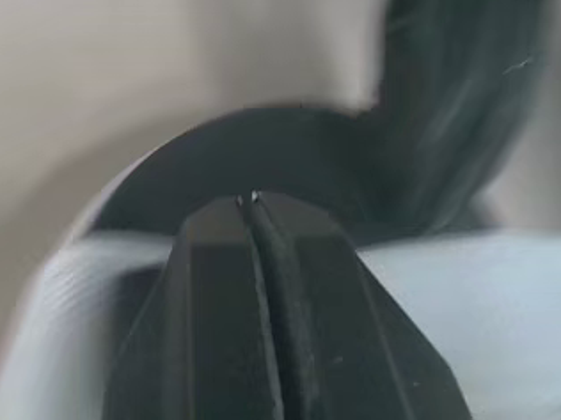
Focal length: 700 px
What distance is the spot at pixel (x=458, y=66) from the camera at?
About 13.7 centimeters
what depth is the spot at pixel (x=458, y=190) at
About 13.5 centimeters
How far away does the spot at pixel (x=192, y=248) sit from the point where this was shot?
About 7.4 centimeters
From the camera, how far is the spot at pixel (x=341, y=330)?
About 6.6 centimeters
